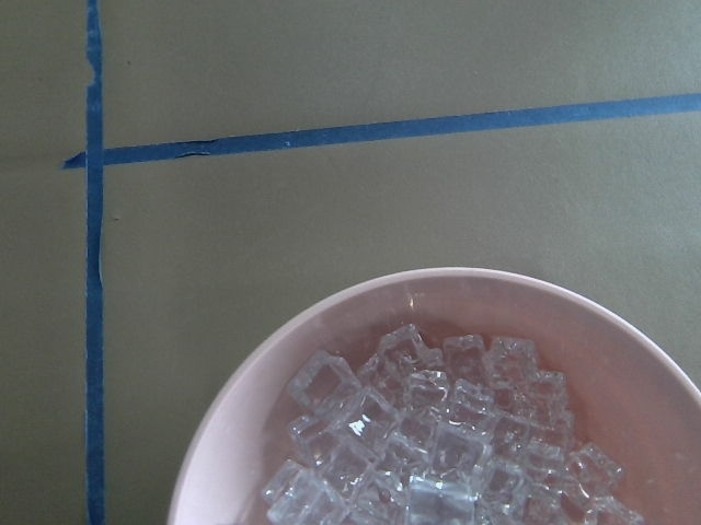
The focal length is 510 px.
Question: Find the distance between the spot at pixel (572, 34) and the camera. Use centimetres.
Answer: 30.0 centimetres

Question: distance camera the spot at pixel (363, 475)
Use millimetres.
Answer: 229 millimetres

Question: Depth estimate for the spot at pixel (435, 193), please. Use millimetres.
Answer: 290 millimetres

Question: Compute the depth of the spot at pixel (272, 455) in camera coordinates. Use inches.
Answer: 9.3 inches

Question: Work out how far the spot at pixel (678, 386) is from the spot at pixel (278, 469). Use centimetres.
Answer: 16.9 centimetres

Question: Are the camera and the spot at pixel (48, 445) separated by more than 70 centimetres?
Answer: nope

